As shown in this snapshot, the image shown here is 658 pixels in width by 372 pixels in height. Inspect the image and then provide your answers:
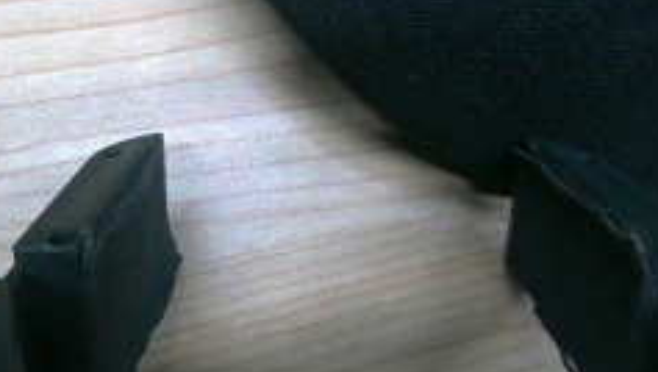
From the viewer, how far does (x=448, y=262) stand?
0.442 ft

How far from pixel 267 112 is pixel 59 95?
4.8 centimetres

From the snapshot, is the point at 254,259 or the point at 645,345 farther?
the point at 254,259

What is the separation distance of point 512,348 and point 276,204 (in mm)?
58

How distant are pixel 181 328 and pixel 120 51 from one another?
0.220 ft

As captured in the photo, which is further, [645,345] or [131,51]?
[131,51]

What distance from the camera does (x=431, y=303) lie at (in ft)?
0.43

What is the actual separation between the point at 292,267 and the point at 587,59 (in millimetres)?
74

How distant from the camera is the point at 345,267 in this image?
13.1 centimetres

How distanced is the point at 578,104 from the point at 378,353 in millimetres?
65

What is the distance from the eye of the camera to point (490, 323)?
0.13m

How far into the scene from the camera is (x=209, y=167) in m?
0.14

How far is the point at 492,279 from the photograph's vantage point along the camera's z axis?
13.5cm

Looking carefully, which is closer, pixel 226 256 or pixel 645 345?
pixel 645 345

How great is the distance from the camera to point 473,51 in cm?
12.3

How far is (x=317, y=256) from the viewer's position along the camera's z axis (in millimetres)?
131

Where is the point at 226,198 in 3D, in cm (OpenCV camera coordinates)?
(-2.3, 0.3, 13.3)

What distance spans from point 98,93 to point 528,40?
9.5 centimetres

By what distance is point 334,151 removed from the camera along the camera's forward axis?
0.14m

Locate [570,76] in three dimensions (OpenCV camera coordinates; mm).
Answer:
(49, -22, 125)

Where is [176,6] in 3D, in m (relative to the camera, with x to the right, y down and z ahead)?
(-0.038, -0.045, 0.146)
